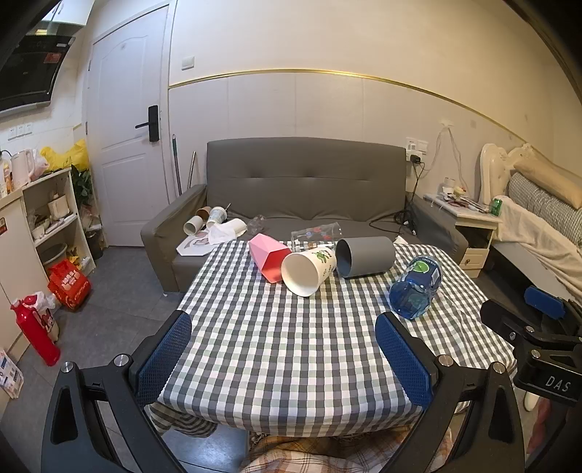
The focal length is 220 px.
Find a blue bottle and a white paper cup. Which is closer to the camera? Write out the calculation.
Blue bottle: pixel (411, 294), depth: about 28.2 cm
White paper cup: pixel (304, 271), depth: about 34.8 cm
Compare the depths: 28.2 < 34.8
Closer: blue bottle
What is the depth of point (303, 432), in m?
0.189
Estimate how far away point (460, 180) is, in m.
1.180
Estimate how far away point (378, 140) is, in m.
1.128
